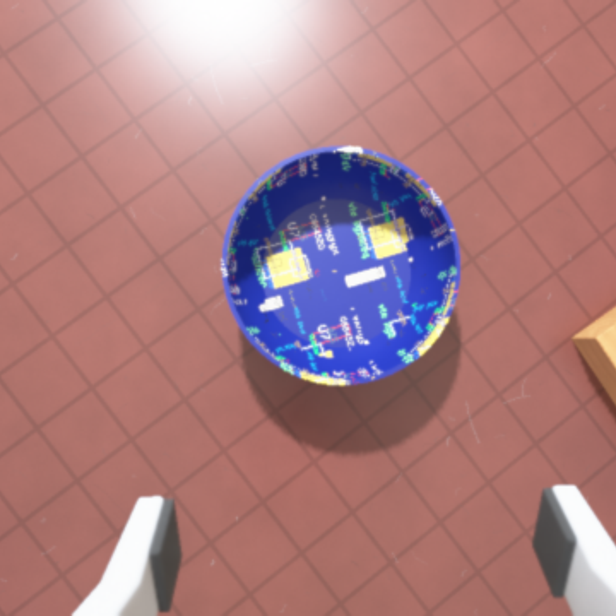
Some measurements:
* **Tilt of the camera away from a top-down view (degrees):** 4
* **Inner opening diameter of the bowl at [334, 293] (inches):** 4.3
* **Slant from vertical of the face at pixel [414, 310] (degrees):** 39
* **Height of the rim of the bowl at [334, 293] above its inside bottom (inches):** 1.4
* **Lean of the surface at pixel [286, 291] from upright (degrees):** 90
